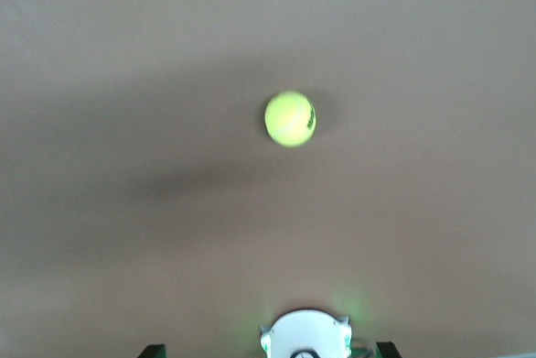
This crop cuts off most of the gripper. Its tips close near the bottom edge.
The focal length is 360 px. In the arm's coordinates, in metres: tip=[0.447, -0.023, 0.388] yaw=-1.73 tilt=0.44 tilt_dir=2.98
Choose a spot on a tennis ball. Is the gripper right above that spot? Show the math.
Tennis ball: pixel (289, 114)
Where the gripper would land: (283, 127)
Gap right in the image ≈ 0.008 m
Gap up in the image ≈ 0.014 m
Image right, in the arm's axes = (cos(yaw), sin(yaw)) = (cos(-1.73), sin(-1.73)) = (-0.159, -0.987)
Image up, in the arm's axes = (-sin(yaw), cos(yaw)) = (0.987, -0.159)
Move = gap right · image right + gap up · image up = 0.008 · (-0.159, -0.987) + 0.014 · (0.987, -0.159) = (0.013, -0.010) m
Target = tip + move = (0.447, -0.023) + (0.013, -0.010) = (0.460, -0.033) m
Length of the move = √(0.013² + (-0.010)²) = 0.016 m
Lined up (within 0.02 m)? 0.016 < 0.02, so yes
